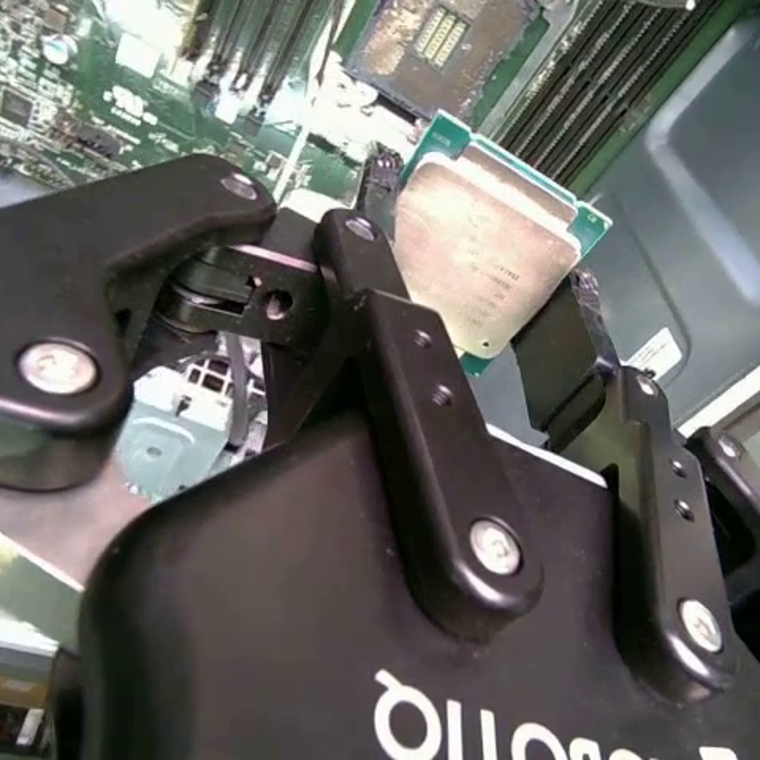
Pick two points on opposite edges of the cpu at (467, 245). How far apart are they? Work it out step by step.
Actual size ≈ 4.3 cm
Edge pixels: (399, 198), (545, 300)
Size in the image = √((545 - 399)² + (300 - 198)²) = 178 px
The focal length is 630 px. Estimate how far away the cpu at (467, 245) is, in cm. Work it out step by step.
Distance from the camera = focal length · actual size / size in the image = 630 · 4.3 / 178 = 15.2 cm
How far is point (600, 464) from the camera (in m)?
0.109
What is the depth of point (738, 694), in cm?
8.1
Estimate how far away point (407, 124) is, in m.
0.254
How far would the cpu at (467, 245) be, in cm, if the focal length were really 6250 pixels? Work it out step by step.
Distance from the camera = focal length · actual size / size in the image = 6250 · 4.3 / 178 = 151.0 cm
